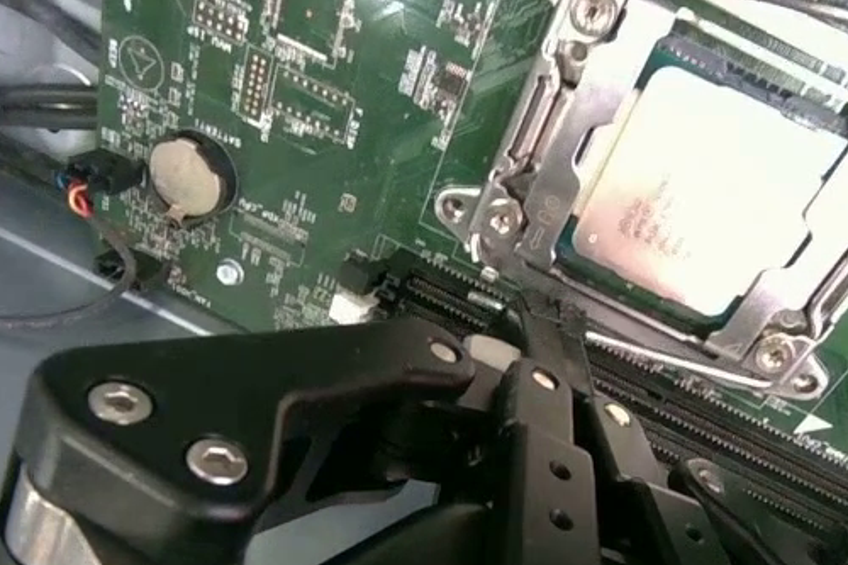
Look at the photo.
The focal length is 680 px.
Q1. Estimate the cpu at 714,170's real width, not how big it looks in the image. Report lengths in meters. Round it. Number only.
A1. 0.04

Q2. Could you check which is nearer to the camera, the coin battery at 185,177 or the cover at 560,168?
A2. cover

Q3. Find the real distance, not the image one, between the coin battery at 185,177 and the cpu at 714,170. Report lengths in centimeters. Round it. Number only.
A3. 13

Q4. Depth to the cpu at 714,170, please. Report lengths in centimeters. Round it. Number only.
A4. 13

